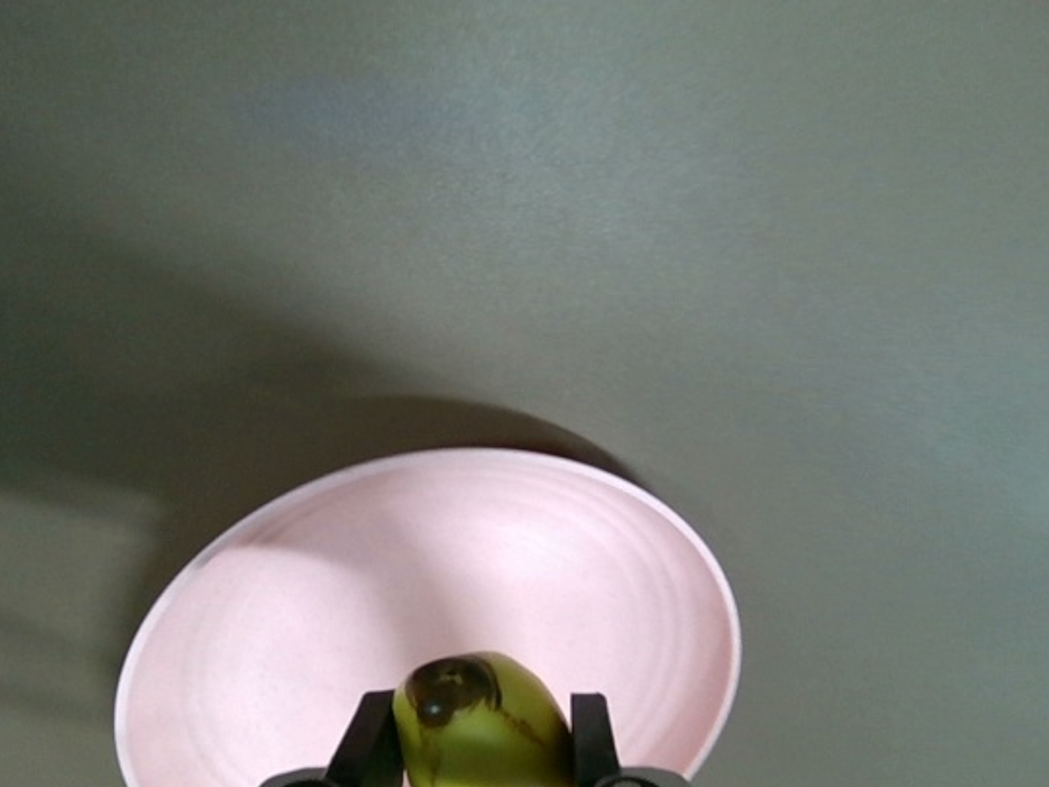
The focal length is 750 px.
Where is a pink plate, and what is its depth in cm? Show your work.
Pixel: (398, 563)
Endpoints: (127, 658), (730, 594)
Size in the image = √((730 − 127)² + (658 − 594)²) = 606 px
Actual size ≈ 17.8 cm
Distance = focal length × actual size / size in the image = 750 × 17.8 / 606 = 22.0 cm
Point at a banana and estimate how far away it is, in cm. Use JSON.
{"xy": [483, 731], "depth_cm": 13.7}
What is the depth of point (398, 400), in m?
0.208
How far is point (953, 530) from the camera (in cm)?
28.0
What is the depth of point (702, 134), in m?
0.194
